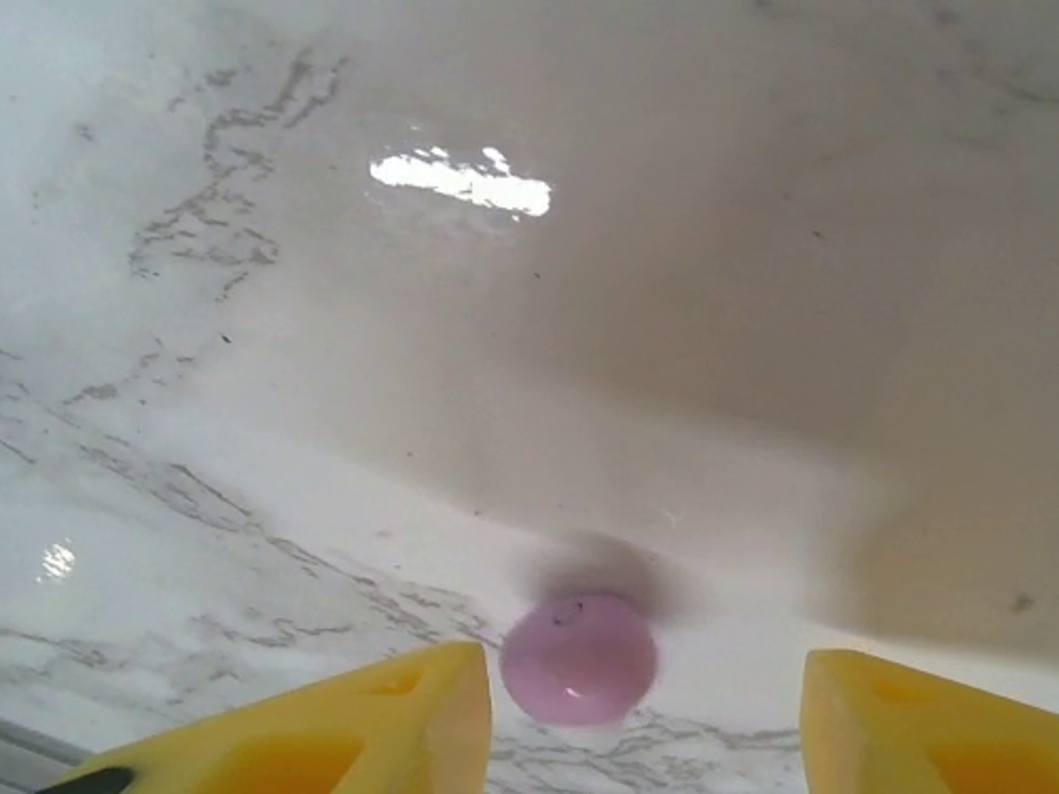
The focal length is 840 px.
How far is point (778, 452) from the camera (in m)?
0.088
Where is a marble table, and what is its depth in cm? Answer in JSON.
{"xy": [854, 168], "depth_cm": 6.9}
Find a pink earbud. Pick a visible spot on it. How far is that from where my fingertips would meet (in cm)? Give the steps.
Where the fingertips would meet: at (645, 681), depth ≈ 9.3 cm
Pink earbud: at (579, 657), depth ≈ 10.1 cm
Forward = object depth − fingertip depth = 10.1 − 9.3 = 0.8 cm
Right of the fingertips ≈ -0.8 cm
Down from the fingertips ≈ 0.0 cm
Distance = √(forward² + right² + down²) = √(0.8² + (-0.8)² + 0.0²) = 1.1 cm
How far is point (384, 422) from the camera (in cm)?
10.2
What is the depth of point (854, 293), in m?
0.076
